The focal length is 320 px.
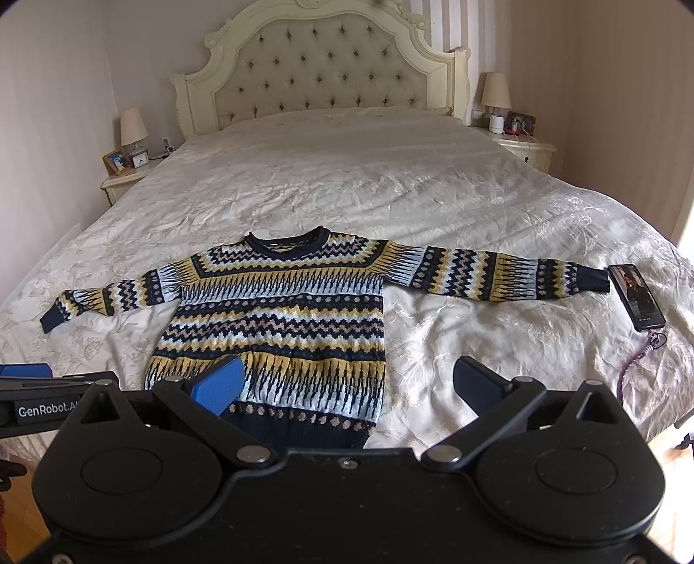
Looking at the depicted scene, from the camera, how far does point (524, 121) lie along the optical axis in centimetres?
168.6

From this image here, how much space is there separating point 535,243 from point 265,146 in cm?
123.4

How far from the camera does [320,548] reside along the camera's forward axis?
0.036 metres

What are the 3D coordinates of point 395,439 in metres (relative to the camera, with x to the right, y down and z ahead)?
(0.057, 0.197, 0.376)

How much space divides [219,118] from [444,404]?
1.990 meters

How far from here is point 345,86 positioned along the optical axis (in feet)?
5.389

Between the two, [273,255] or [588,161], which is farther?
[588,161]

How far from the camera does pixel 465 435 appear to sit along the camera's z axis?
0.062 m

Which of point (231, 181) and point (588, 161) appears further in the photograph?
point (588, 161)

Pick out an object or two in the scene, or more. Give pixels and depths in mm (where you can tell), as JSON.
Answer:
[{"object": "phone", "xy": [636, 297]}, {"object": "tufted headboard", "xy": [321, 74], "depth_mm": 1589}]

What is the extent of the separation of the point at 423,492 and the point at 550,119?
2.453 meters

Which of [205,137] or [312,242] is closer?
[312,242]

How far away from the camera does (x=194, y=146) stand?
4.961 ft

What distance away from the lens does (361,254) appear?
655 mm

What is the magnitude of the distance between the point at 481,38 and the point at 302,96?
1194mm

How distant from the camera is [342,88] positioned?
1648 millimetres

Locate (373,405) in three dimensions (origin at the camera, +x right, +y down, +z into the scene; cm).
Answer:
(3.0, 15.6, 39.9)

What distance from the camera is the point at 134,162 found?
1626 millimetres
